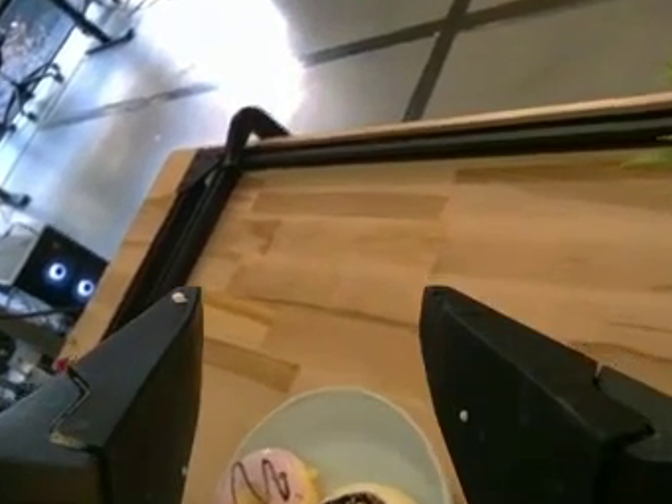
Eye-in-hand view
**Question:** Let me know the depth of the spot at pixel (141, 30). [m]
**Answer:** 3.995 m

**Question:** Can you measure the spot at pixel (410, 489) to the spot at pixel (552, 335) (m)?
**Answer:** 0.122 m

**Question:** Which has the larger depth value, the spot at pixel (420, 220) or the spot at pixel (548, 265)?
**Answer:** the spot at pixel (420, 220)

**Question:** Of the spot at pixel (36, 325) and the spot at pixel (552, 335), is the latter farther from the camera?
**Answer:** no

